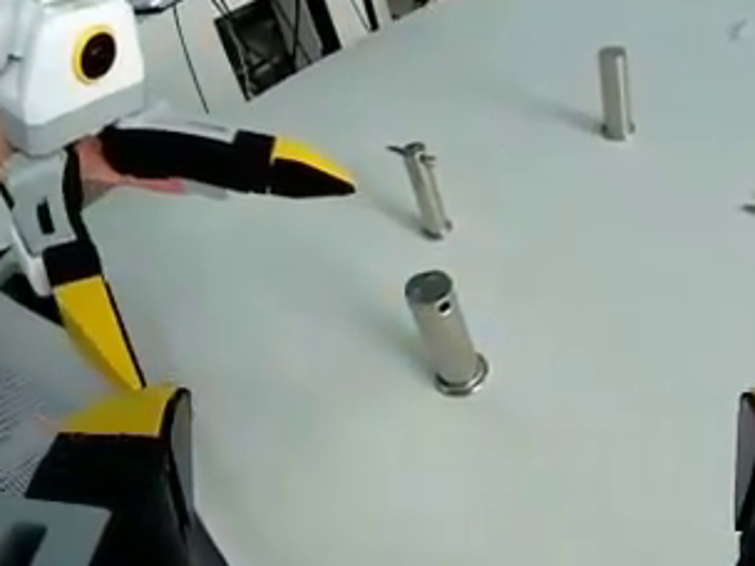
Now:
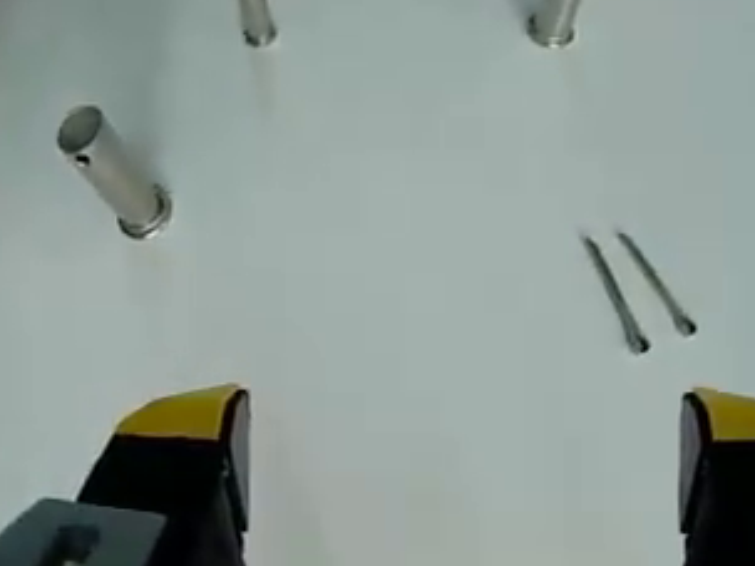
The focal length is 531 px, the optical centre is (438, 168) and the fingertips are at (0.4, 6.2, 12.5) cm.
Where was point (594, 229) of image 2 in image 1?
[745, 200]
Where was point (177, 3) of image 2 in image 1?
[342, 240]
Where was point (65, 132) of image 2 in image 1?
[424, 285]
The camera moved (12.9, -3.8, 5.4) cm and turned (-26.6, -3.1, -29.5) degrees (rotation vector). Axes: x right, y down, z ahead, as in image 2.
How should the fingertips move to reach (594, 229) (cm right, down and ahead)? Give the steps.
In image 1: (745, 200)
Lens distortion: too large to triangulate
Estimated depth ≈ 21.6 cm
Right of the camera ≈ 6.6 cm
Down from the camera ≈ 2.6 cm
Offset = (right, down, depth) - fingertips = (6.6, 2.6, 21.6) - (0.4, 6.2, 12.5) = (6.2, -3.6, 9.1) cm
Between the fingers? no
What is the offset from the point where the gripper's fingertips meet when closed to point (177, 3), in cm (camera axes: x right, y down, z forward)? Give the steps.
In image 1: (342, 240)
Lens distortion: too large to triangulate
Estimated depth ≈ 27.0 cm
Right of the camera ≈ -15.1 cm
Down from the camera ≈ -9.5 cm
Offset = (right, down, depth) - fingertips = (-15.1, -9.5, 27.0) - (0.4, 6.2, 12.5) = (-15.5, -15.7, 14.5) cm
Between the fingers? no
